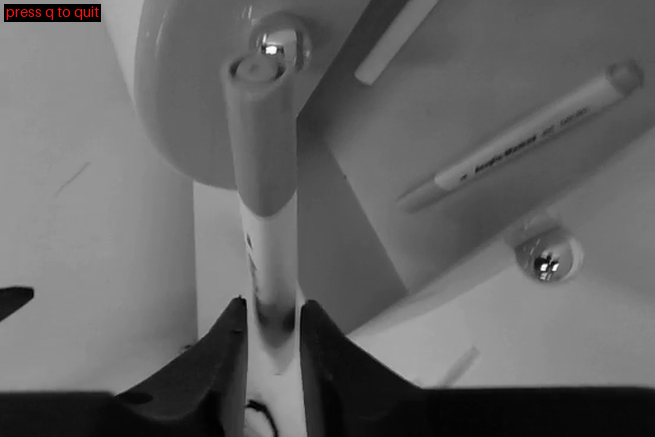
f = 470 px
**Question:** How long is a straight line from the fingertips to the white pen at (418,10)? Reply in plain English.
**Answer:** The white pen at (418,10) is 17.4 centimetres away.

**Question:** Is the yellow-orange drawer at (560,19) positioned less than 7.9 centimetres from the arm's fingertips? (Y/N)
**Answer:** N.

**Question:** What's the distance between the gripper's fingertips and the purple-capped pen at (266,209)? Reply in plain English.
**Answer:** 5.2 centimetres.

